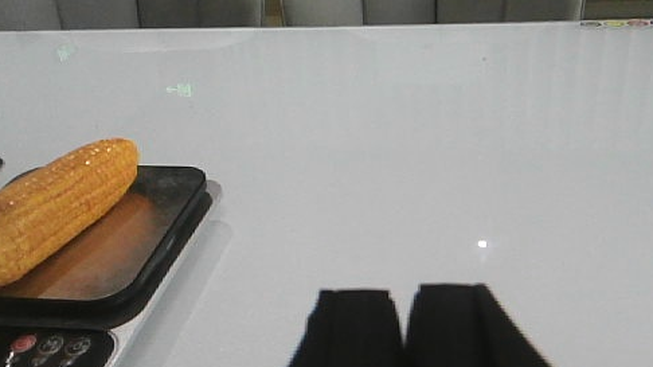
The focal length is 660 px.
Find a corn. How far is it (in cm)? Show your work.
Position in the image: (23, 222)
Opposite edges: (25, 176), (65, 244)
Apparent span = sqrt((65 - 25)^2 + (244 - 176)^2) = 79 px
Actual span ≈ 4.5 cm
Distance = focal length * actual span / apparent span = 660 * 4.5 / 79 = 37.6 cm
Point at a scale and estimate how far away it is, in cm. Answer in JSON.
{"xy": [47, 336], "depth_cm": 33.8}
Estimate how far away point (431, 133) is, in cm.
57.9
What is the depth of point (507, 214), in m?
0.463
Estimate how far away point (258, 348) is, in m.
0.357
